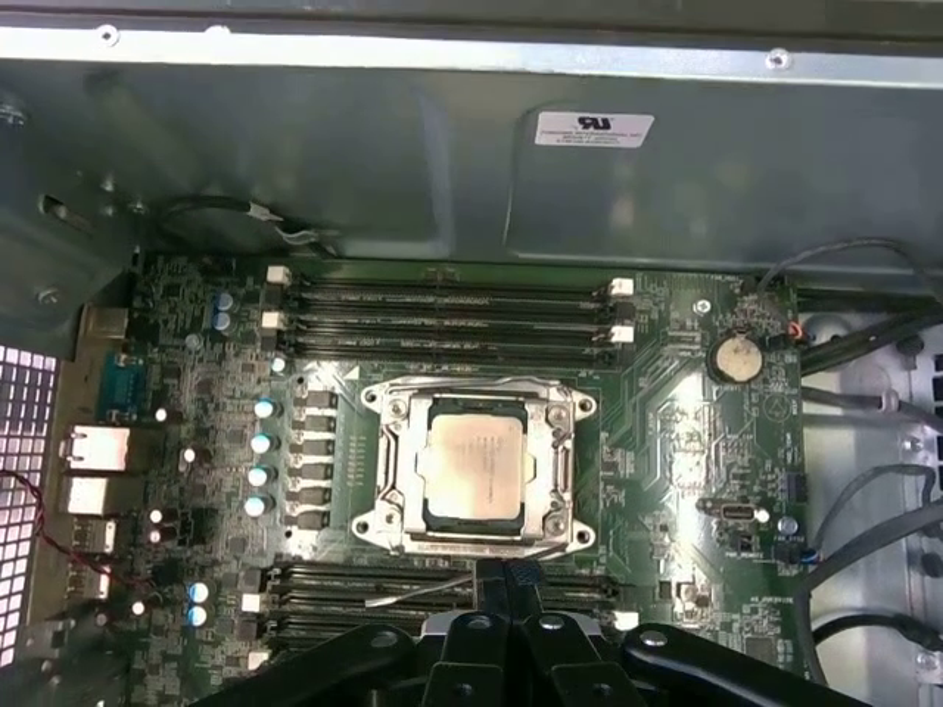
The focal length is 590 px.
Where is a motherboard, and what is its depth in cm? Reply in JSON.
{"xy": [377, 426], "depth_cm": 26.0}
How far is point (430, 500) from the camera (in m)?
0.248
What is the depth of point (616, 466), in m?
0.257
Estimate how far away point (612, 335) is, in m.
0.249
